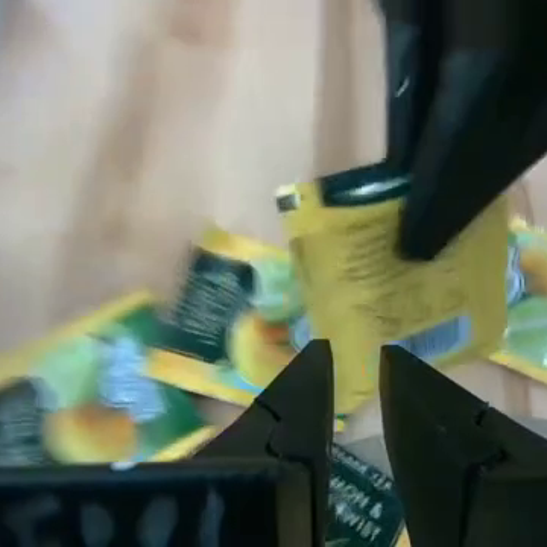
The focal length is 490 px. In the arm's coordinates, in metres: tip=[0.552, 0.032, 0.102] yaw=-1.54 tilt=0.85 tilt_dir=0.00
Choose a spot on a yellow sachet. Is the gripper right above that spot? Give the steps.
Yellow sachet: at (389, 289)
Spot straight below the gripper: (337, 434)
Offset right in the picture ≈ 0.011 m
Offset up in the picture ≈ 0.030 m
Picture right, in the arm's axes = (cos(yaw), sin(yaw)) = (cos(-1.54), sin(-1.54)) = (0.031, -1.000)
Picture up, in the arm's axes = (-sin(yaw), cos(yaw)) = (1.000, 0.031)
Move = offset right * picture right + offset up * picture up = 0.011 * (0.031, -1.000) + 0.030 * (1.000, 0.031) = (0.030, -0.010) m
New position = tip + move = (0.552, 0.032) + (0.030, -0.010) = (0.582, 0.022) m
Length of the move = sqrt(0.030^2 + (-0.010)^2) = 0.032 m
Lined up (within 0.02 m)? 0.032 >= 0.02, so no
